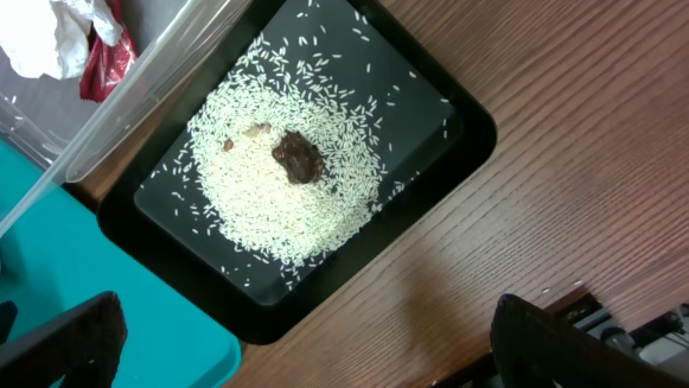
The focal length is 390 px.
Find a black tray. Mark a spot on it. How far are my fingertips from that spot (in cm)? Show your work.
Where the fingertips would meet: at (305, 314), depth ≈ 9.5 cm
Black tray: at (255, 306), depth ≈ 36.7 cm
Ahead = object depth - fingertip depth = 36.7 - 9.5 = 27.2 cm
Right of the fingertips ≈ -4.8 cm
Down from the fingertips ≈ 9.3 cm
Distance = √(ahead² + right² + down²) = √(27.2² + (-4.8)² + 9.3²) = 29.1 cm
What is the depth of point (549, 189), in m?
0.309
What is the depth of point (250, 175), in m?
0.323
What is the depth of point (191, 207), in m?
0.341
